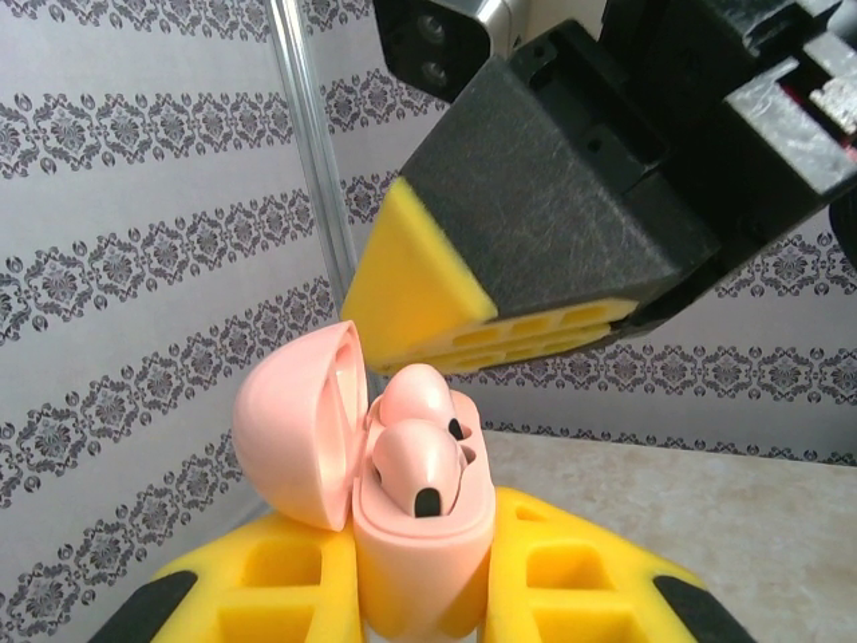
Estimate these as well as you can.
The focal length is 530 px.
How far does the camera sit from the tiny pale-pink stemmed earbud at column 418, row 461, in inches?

Approximately 2.7 inches.

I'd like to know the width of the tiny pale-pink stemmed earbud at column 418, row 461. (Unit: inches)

Approximately 0.5 inches.

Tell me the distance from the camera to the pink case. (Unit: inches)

Approximately 2.6 inches.

